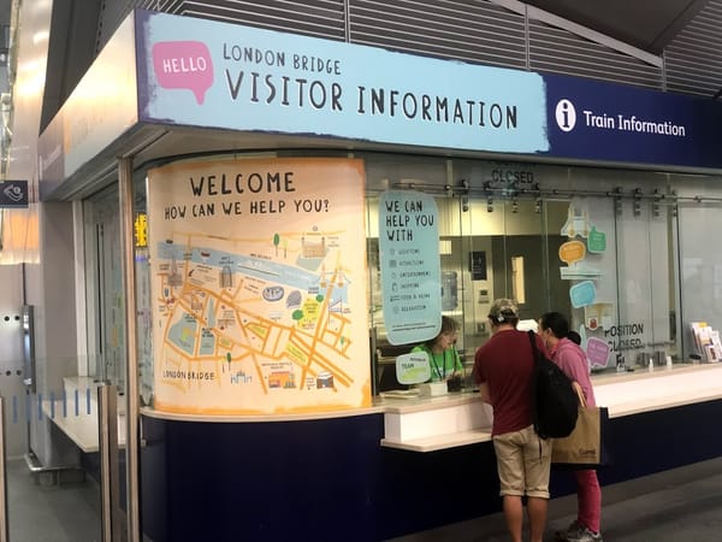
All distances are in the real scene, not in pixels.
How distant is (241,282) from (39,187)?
11.0 feet

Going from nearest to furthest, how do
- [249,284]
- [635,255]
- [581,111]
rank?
[249,284] < [581,111] < [635,255]

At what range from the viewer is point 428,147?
546 cm

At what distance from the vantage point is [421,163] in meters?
5.95

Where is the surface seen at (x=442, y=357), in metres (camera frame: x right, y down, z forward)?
(0.59, 0.63, 6.05)

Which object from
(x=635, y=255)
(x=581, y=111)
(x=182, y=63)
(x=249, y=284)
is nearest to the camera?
(x=182, y=63)

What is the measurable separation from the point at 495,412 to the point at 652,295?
112 inches

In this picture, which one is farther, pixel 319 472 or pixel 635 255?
pixel 635 255

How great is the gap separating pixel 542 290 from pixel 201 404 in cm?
292

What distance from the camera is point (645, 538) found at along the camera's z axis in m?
6.04

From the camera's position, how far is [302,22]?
211 inches

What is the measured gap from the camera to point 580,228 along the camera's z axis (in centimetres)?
704

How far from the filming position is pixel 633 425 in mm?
7141

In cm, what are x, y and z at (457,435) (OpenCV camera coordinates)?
(66, 112, 565)

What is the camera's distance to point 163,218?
5.57 meters

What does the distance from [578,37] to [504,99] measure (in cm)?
154

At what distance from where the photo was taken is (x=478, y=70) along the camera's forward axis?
5.63 metres

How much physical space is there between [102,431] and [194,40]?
2.50 meters

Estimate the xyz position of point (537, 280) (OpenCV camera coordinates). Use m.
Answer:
(1.42, 0.07, 6.70)

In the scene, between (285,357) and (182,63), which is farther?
(285,357)

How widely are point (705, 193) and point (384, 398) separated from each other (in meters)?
4.17

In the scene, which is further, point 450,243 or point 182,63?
point 450,243

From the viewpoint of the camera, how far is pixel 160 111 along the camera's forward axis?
429 centimetres
